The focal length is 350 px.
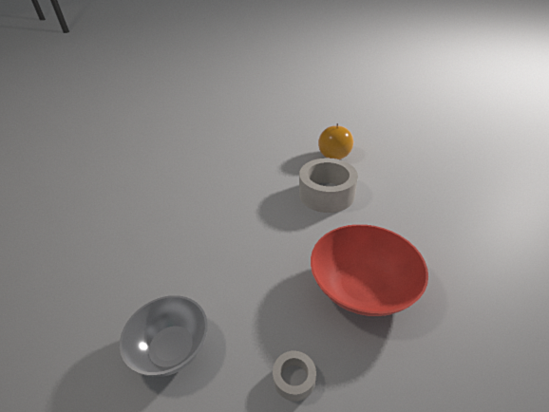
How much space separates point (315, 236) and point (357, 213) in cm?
9.8

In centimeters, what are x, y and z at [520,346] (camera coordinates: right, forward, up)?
(30.3, 42.8, -17.4)

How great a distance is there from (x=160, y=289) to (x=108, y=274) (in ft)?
0.30

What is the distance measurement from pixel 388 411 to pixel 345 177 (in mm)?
398

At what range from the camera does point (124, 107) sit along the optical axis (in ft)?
3.30

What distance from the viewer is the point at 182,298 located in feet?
1.49

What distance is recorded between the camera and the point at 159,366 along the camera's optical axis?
41.9 cm

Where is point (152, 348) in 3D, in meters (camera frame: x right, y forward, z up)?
(-0.154, 0.438, -0.181)

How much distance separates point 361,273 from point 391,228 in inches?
4.78

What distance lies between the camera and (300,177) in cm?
63.4

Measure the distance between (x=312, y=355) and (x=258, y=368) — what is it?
67 millimetres

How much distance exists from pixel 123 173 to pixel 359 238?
0.52 meters

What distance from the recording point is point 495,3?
180.5 centimetres

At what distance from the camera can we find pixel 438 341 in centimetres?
43.7

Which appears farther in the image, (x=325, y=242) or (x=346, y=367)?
(x=325, y=242)

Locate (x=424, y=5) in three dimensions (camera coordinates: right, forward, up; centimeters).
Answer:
(77.3, 183.1, 103.6)

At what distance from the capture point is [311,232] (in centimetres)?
59.4

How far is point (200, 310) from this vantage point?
44.0 cm

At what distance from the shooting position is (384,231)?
1.724ft
